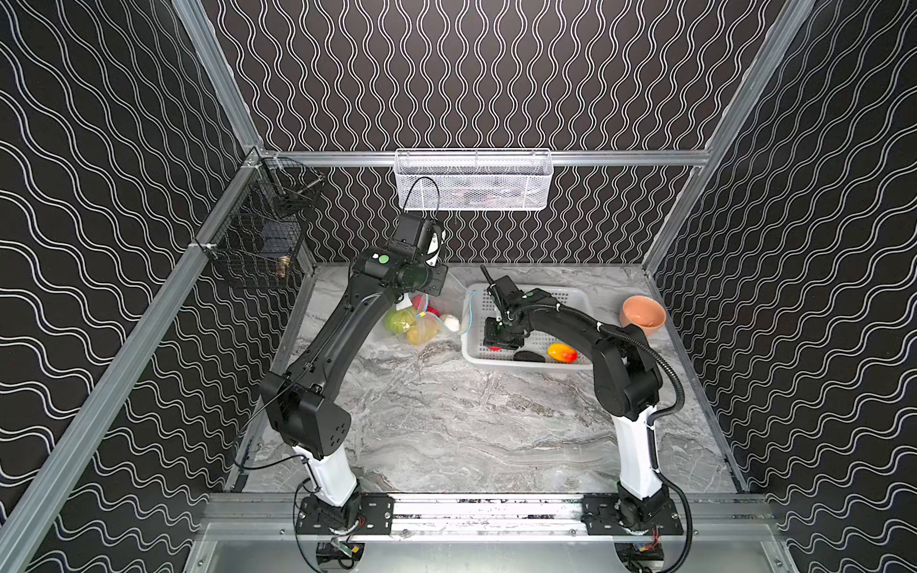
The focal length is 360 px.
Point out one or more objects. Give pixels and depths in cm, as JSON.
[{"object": "green cabbage", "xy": [396, 322], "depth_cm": 99.6}, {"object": "clear zip top bag", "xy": [434, 315], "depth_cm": 81.6}, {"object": "yellow potato", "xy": [424, 325], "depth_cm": 78.6}, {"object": "aluminium base rail", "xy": [730, 517], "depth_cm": 77.2}]
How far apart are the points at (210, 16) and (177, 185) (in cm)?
36.8
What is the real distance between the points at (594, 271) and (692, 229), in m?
0.301
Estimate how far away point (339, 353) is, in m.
0.479
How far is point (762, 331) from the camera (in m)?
0.781
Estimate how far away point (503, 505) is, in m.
0.779
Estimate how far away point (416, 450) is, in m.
0.849
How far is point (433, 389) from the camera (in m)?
0.945
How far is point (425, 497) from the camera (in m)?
0.794
